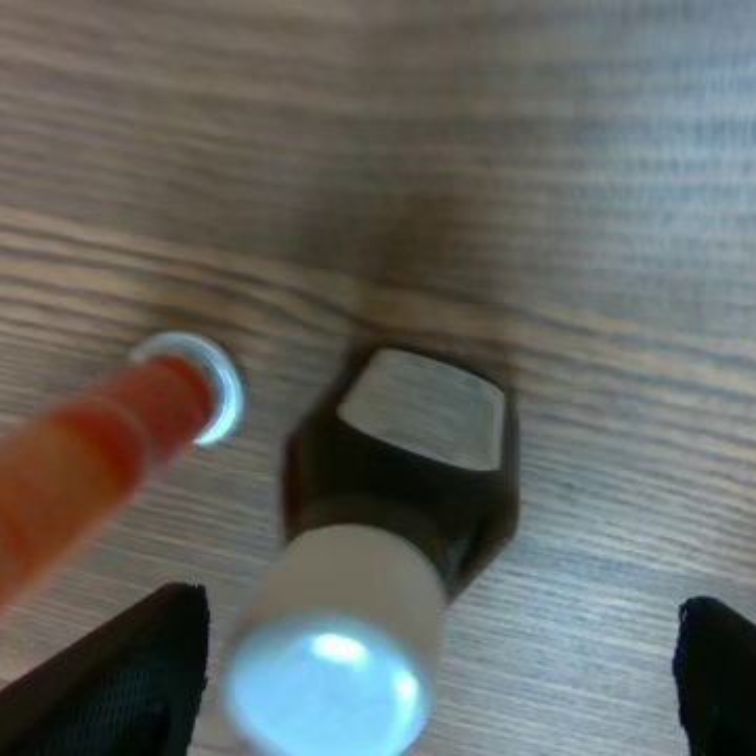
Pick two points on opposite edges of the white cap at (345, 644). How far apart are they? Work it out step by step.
Actual size ≈ 2.6 cm
Edges: (241, 628), (436, 658)
Size in the image = √((436 − 241)² + (658 − 628)²) = 197 px
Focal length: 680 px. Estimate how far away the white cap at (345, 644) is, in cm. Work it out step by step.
Distance = focal length × actual size ÷ size in the image = 680 × 2.6 ÷ 197 = 9.0 cm
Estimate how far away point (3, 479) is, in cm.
12.2
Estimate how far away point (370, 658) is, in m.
0.087
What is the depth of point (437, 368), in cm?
18.0
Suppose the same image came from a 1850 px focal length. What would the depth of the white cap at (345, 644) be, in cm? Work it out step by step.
Distance = focal length × actual size ÷ size in the image = 1850 × 2.6 ÷ 197 = 24.4 cm
